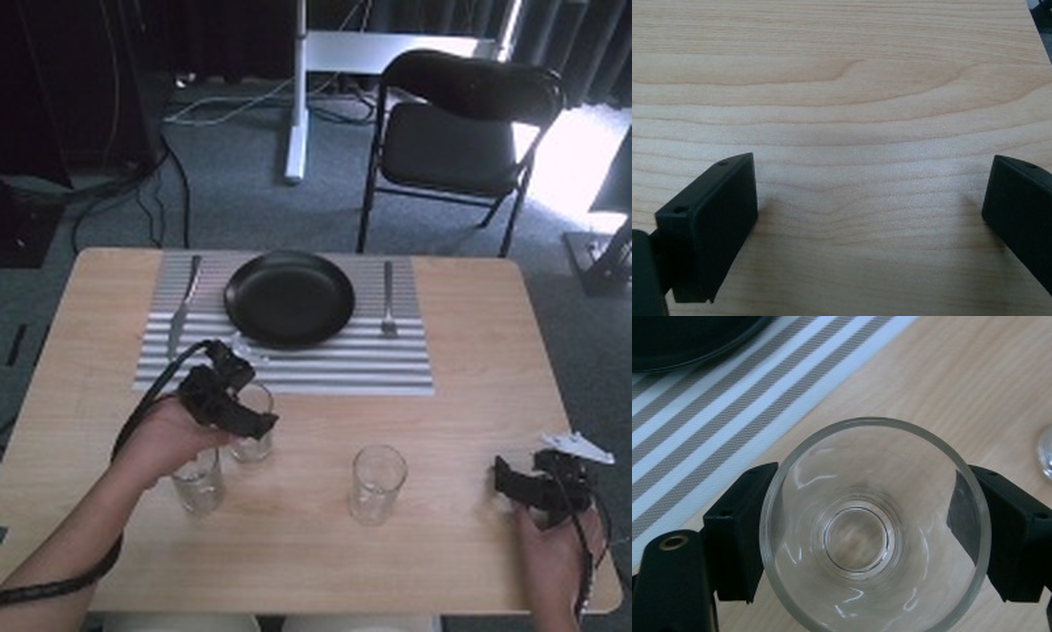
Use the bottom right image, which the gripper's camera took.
What is the direct line distance between the spot at (663, 557) and the placemat @ (661, 440)?
a) 7.3 inches b) 5.1 inches c) 10.3 inches
a) 7.3 inches
please estimate depth for the black plate @ (655, 338)
a) 13.5 inches b) 8.9 inches
b) 8.9 inches
Depth to the spot at (941, 425), please.
a) 13.8 inches b) 8.6 inches c) 22.1 inches
b) 8.6 inches
Range to the placemat @ (661, 440)?
a) 27.4 inches b) 49.6 inches c) 15.2 inches d) 8.4 inches
d) 8.4 inches
